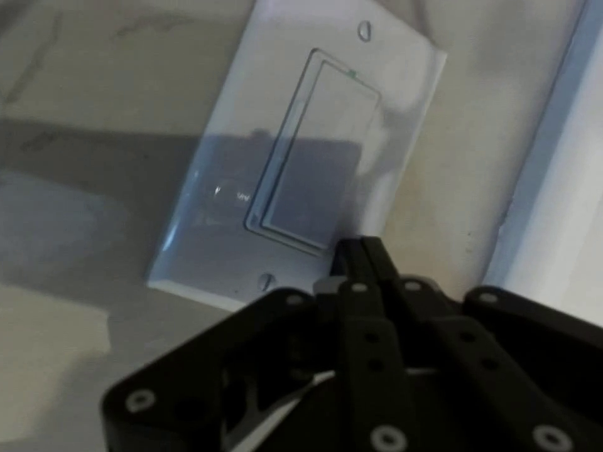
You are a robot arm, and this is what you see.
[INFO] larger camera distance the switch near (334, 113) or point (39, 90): switch near (334, 113)
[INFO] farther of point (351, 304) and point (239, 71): point (239, 71)
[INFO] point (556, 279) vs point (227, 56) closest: point (227, 56)
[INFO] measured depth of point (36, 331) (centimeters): 13.4
